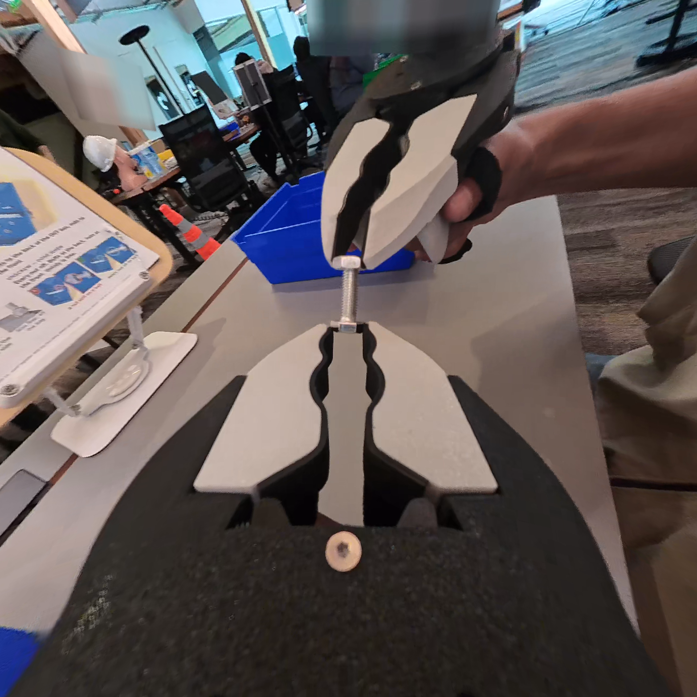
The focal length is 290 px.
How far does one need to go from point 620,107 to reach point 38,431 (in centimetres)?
82.1

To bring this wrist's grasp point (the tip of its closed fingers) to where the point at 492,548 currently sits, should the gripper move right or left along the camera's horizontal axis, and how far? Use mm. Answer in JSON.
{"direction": "right", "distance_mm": 26}

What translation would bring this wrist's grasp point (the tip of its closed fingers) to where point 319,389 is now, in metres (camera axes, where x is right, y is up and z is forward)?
(-0.009, -0.024, -0.042)

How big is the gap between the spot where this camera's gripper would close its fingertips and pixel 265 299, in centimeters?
40.8

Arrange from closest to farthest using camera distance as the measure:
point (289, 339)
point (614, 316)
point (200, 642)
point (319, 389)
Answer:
1. point (200, 642)
2. point (319, 389)
3. point (289, 339)
4. point (614, 316)

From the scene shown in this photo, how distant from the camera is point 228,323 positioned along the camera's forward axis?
50.7 cm

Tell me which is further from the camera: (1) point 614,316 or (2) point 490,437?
(1) point 614,316

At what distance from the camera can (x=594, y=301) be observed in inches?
44.33

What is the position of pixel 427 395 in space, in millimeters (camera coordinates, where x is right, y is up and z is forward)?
(24, -14, 87)

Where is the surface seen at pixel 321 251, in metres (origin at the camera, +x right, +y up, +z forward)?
(-0.040, 0.147, 0.443)

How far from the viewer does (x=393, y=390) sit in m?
0.089

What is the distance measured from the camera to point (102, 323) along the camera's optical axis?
365 millimetres

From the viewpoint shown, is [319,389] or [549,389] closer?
[319,389]

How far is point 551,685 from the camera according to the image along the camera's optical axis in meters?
0.037

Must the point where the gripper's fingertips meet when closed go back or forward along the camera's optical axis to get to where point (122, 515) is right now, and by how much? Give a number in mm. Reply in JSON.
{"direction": "back", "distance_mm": 86}

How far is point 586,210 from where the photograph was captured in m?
1.484

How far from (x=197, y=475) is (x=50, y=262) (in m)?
0.464

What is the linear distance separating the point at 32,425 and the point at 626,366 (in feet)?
8.336

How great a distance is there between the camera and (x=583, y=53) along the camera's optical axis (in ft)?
10.212

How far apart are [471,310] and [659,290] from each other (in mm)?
168

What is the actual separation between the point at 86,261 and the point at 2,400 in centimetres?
19.0

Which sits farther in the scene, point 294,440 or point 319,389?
point 319,389

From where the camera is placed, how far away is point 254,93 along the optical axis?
265.5cm

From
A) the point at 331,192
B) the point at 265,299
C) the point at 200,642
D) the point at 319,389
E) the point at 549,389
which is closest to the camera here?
the point at 200,642

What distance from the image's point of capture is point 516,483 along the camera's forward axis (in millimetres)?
64

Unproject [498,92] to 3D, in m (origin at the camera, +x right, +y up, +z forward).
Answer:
(0.065, 0.111, 0.126)
